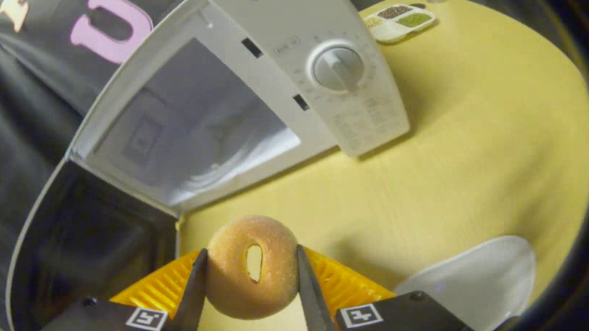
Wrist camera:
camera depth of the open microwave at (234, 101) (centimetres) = 38.4
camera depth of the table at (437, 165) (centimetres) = 21.2
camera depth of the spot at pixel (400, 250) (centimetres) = 19.1
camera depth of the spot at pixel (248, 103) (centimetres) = 37.5
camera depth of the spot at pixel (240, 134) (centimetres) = 33.9
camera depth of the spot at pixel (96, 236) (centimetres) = 23.1
